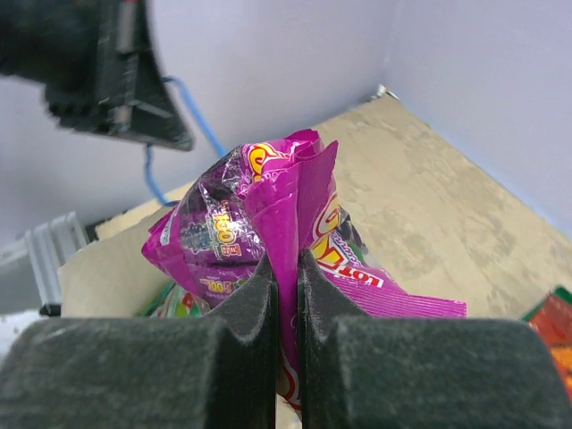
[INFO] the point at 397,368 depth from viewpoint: 1.2 in.
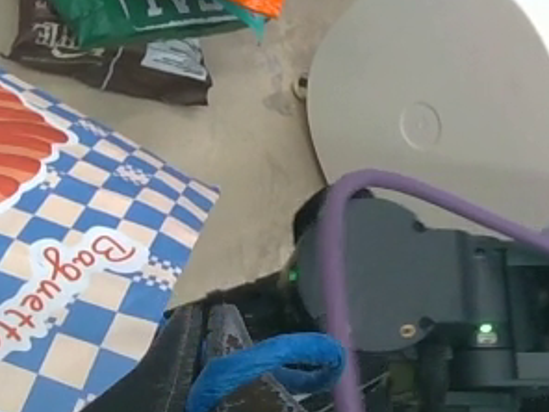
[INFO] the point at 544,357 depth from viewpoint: 12.3 in.
